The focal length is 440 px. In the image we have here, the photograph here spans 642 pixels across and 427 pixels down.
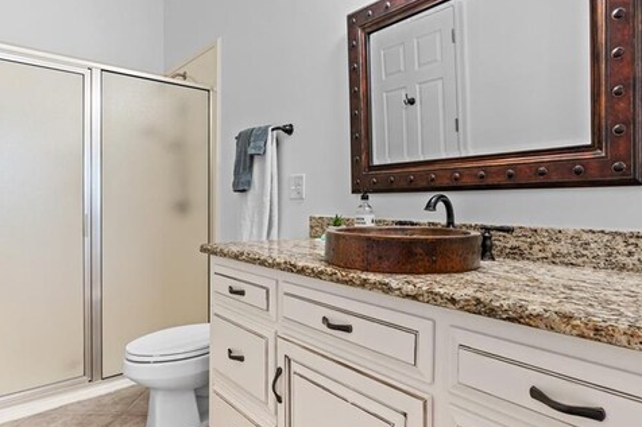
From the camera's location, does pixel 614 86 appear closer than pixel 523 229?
Yes

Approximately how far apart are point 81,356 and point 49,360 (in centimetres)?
15

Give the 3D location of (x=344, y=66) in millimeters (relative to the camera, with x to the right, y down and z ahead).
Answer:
(98, -603, 1783)

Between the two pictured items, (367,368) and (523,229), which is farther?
(523,229)

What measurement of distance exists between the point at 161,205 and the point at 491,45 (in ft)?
6.78

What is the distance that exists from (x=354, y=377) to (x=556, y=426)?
440mm

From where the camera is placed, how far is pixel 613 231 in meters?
1.04

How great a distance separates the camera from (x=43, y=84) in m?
2.27

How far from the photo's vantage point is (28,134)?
7.37 feet

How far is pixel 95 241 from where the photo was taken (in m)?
2.44

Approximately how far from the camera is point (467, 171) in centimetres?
134

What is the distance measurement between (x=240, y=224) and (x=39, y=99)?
1194mm

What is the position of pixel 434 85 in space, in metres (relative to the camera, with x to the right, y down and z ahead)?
(0.38, -0.42, 1.43)

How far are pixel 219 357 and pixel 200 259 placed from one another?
52.6 inches

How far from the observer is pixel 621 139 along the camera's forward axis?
101cm

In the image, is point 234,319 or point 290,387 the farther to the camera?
point 234,319

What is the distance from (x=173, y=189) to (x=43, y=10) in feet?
4.82

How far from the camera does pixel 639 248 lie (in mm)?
984

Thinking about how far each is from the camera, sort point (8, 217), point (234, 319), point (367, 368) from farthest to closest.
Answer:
point (8, 217)
point (234, 319)
point (367, 368)

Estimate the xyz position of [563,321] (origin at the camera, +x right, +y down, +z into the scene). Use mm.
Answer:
(347, 154, 634)

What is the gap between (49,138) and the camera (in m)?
2.30

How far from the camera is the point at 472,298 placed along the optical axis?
753mm

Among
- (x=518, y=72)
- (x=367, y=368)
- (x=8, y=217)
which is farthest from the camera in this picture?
(x=8, y=217)
